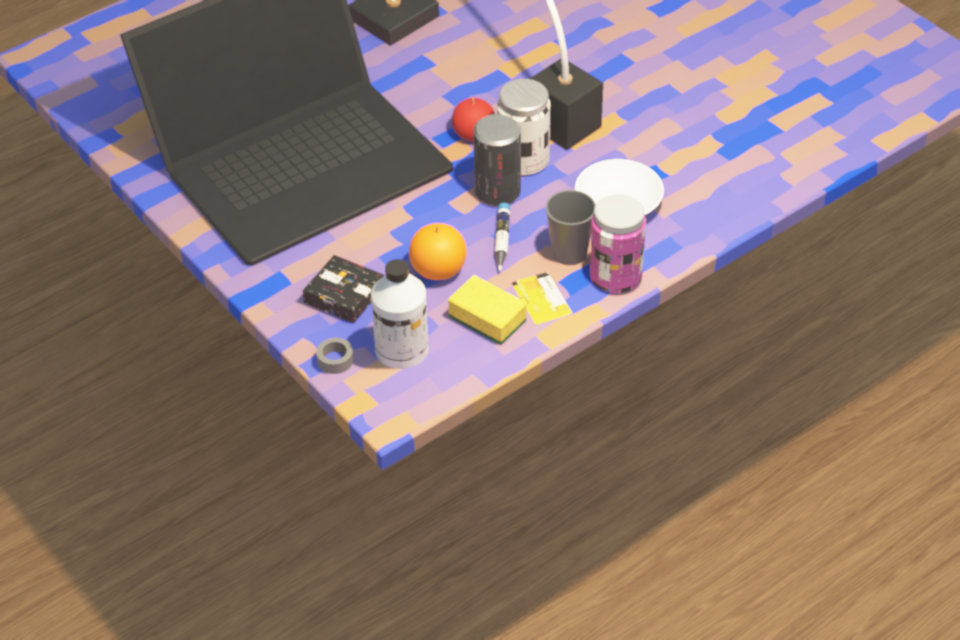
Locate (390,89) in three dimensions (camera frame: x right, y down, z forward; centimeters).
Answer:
(-13.5, -34.9, 293.2)

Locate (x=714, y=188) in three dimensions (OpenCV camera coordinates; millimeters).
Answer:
(335, -188, 2770)

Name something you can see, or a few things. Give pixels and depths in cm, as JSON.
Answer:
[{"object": "card", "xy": [541, 298], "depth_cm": 262.1}, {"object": "laptop", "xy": [274, 120], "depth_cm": 285.8}]

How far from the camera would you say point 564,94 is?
9.123 ft

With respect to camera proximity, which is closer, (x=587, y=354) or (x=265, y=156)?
(x=265, y=156)

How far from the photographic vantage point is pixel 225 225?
8.899 feet

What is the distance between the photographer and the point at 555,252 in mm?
2658

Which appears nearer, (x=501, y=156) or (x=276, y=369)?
(x=501, y=156)

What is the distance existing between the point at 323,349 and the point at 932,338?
4.587 feet

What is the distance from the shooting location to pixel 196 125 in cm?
279.5

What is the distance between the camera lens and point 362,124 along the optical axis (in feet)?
9.38

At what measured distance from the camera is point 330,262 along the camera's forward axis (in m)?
2.64

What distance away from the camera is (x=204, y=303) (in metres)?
3.58

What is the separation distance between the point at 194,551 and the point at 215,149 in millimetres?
733

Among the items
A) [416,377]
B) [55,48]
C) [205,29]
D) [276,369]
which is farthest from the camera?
[276,369]

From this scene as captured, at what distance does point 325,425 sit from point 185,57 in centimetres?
84.2

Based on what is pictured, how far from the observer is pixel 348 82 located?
2.90 metres

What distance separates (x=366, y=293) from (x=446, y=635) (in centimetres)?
71.8
